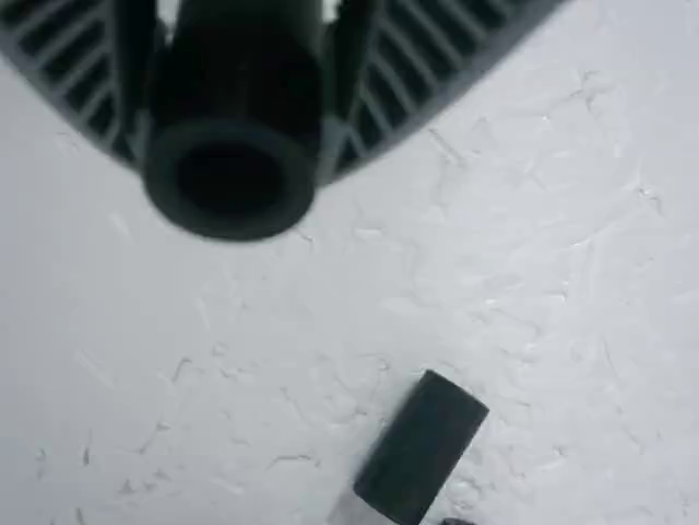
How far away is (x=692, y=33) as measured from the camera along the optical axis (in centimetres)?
21.1

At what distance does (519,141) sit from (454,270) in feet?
0.22

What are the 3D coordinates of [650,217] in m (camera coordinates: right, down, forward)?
(0.132, -0.016, 0.214)

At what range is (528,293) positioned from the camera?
226 mm

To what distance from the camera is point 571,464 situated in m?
0.22

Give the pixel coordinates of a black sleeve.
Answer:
(234, 164)

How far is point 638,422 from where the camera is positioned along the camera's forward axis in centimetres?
21.4

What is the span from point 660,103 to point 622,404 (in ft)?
0.43

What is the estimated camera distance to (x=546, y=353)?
22.3 centimetres

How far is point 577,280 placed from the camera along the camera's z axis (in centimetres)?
22.1

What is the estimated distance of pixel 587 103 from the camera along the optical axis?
0.22m

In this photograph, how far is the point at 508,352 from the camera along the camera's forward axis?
0.744 ft

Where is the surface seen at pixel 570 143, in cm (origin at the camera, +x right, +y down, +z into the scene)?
(10.2, -4.9, 22.3)

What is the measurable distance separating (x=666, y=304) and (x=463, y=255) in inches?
3.41

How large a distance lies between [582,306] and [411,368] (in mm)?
81
